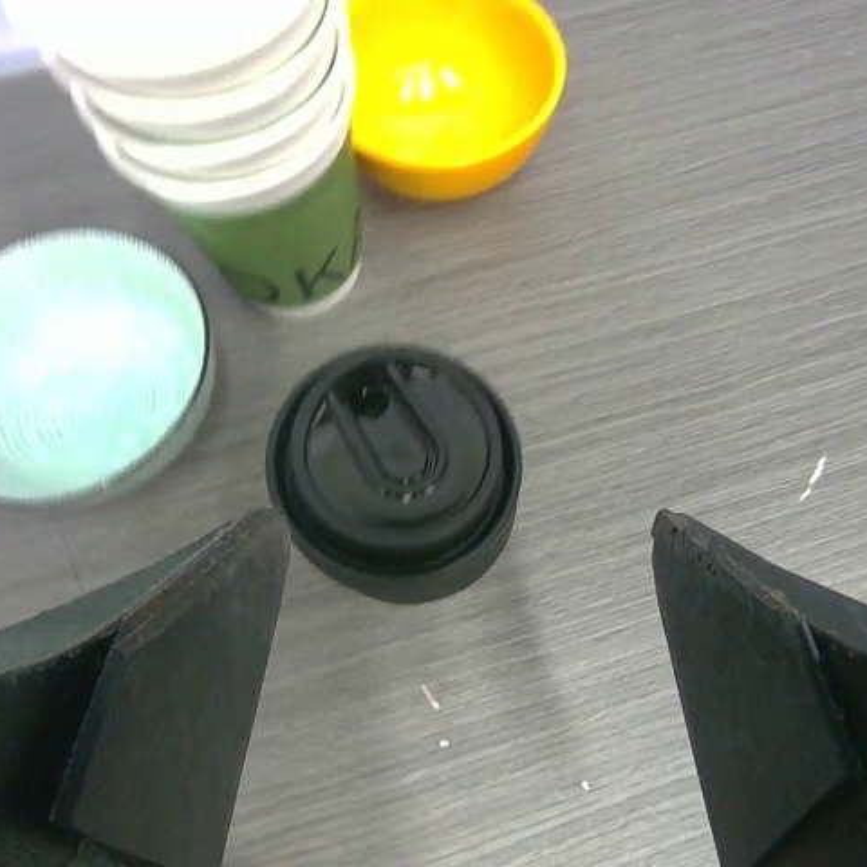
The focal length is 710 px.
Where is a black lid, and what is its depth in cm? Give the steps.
Pixel: (392, 456)
Edge pixels: (268, 475), (521, 475)
Apparent size = 521 - 268 = 253 px
True size ~ 8.6 cm
Distance = focal length * true size / apparent size = 710 * 8.6 / 253 = 24.1 cm
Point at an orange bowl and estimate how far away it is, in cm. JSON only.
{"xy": [459, 76], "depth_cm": 34.6}
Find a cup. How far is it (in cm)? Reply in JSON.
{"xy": [279, 226], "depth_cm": 25.1}
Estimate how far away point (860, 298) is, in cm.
33.4
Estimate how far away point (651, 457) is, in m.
0.308
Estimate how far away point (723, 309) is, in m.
0.332
